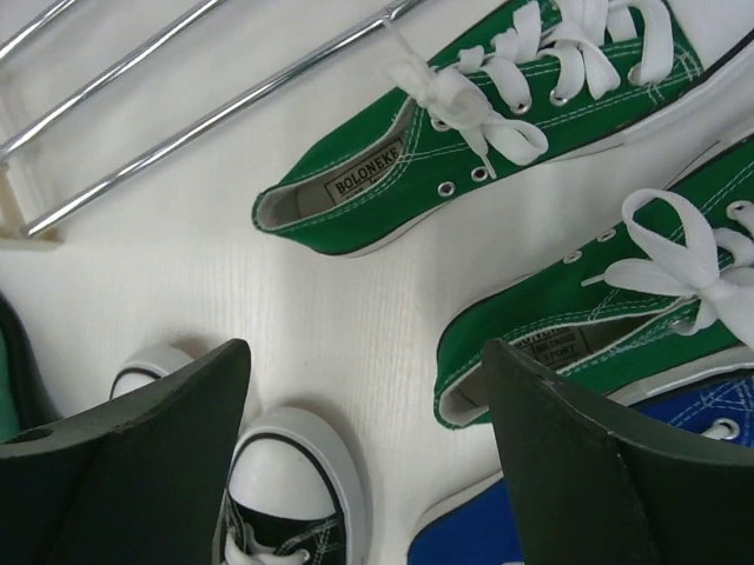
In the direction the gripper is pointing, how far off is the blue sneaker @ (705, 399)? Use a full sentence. Measured along the approach axis, the fingertips are short of the blue sneaker @ (705, 399) by 14 millimetres.
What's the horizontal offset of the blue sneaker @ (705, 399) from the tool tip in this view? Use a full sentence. The left-right offset of the blue sneaker @ (705, 399) with respect to the end effector is 155 millimetres right.
